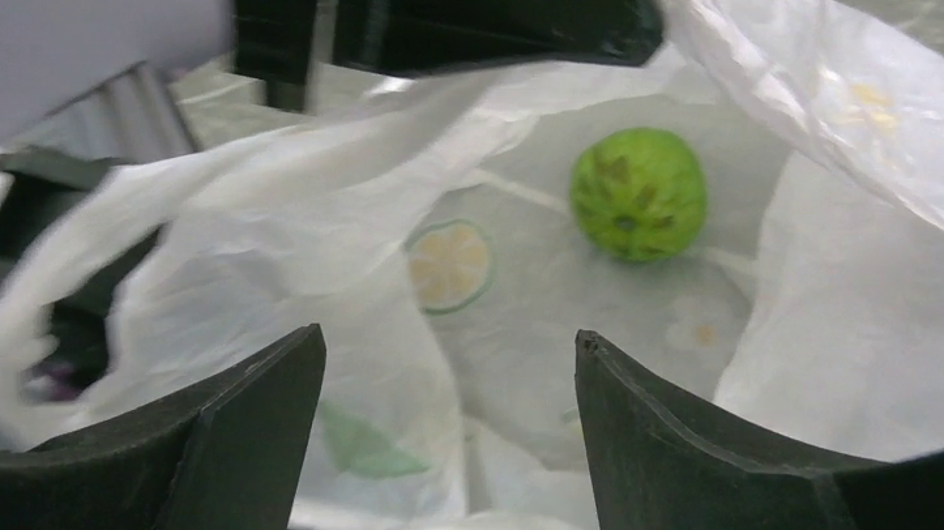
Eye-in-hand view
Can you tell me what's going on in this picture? A bumpy green fruit-like object sits on thin, crinkled white plastic over a patterned surface, with dark gripper parts around the edges.
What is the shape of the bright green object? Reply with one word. Round
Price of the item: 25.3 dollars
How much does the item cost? The item costs 25.3 dollars.
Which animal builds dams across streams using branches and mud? The beaver
How far do I need to slide sideways to line up with the green bumpy round fruit at x=640, y=193, in cm? Answer in a sentence. The lateral move that lines the hand up with the green bumpy round fruit at x=640, y=193 is 9.1 cm to the right.
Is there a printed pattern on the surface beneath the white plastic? Yes, a faded printed pattern can be seen through it.
